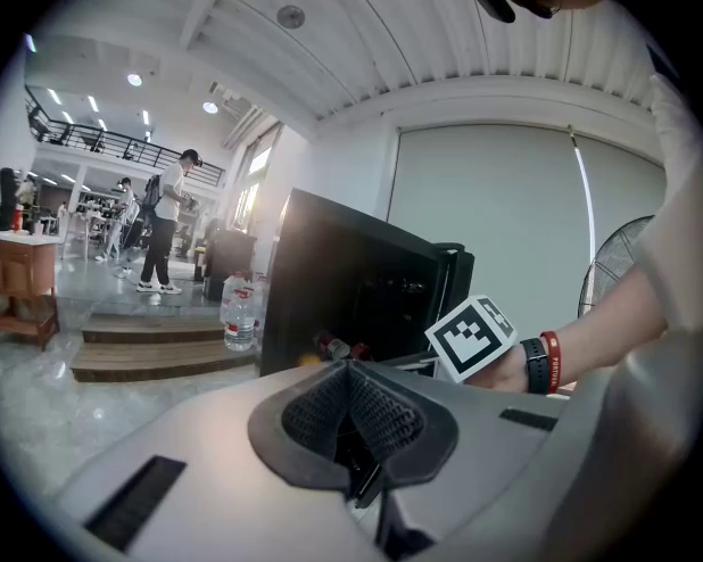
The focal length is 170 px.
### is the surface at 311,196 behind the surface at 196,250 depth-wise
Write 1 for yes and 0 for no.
0

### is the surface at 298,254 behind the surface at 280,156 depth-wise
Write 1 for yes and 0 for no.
0

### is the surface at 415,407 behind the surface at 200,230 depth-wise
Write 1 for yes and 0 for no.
0

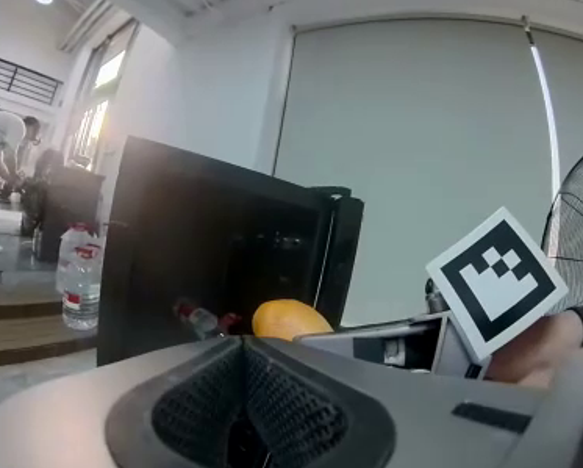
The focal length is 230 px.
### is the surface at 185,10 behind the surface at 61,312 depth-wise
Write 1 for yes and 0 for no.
1

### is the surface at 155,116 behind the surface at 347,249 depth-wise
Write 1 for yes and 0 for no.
1

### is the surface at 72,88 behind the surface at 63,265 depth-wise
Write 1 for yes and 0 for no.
1

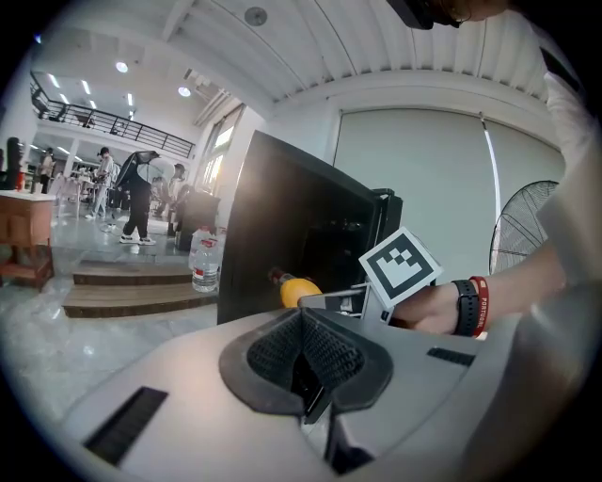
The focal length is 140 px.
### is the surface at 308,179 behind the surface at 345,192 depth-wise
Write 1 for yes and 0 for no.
0

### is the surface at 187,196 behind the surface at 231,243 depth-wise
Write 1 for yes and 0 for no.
1

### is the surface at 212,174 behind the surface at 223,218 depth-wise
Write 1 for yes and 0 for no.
1

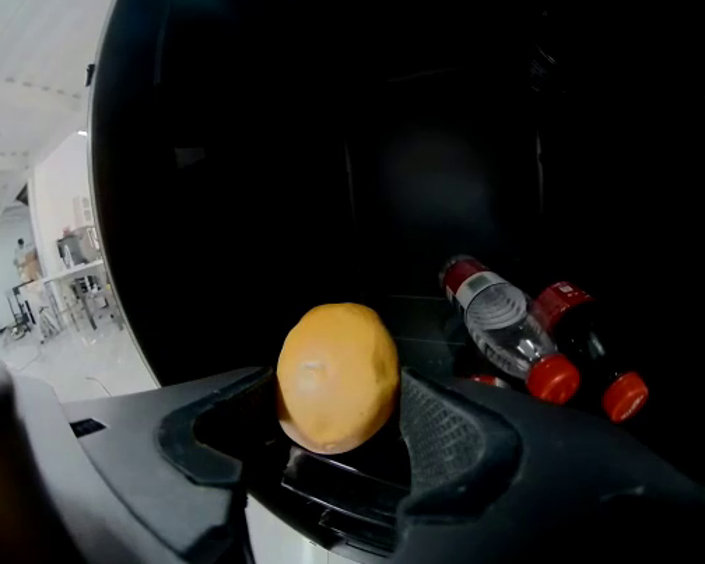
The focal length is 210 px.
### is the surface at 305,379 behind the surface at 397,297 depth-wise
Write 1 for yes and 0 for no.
0

